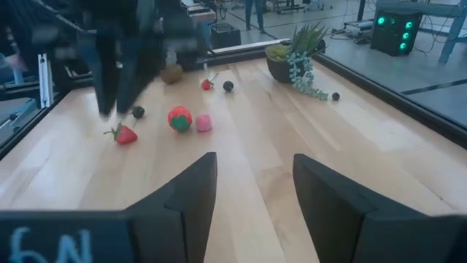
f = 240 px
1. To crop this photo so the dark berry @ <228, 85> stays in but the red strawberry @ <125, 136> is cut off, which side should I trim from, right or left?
left
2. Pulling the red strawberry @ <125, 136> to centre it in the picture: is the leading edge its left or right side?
right
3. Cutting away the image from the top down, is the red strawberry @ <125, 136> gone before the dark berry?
no
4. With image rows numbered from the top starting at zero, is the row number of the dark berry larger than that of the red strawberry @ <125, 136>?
no
